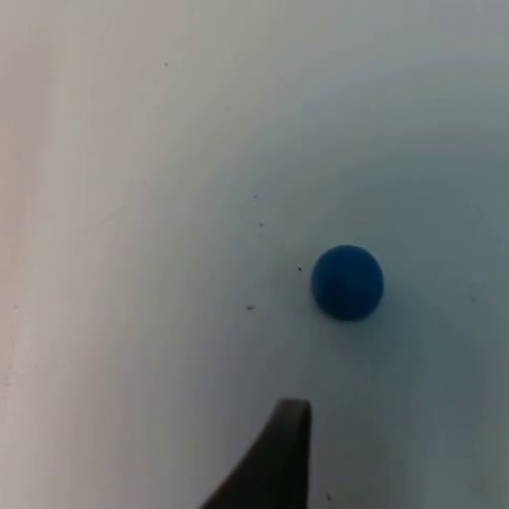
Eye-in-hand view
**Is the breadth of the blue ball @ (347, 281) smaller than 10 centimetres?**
Yes

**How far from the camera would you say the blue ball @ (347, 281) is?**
401 millimetres

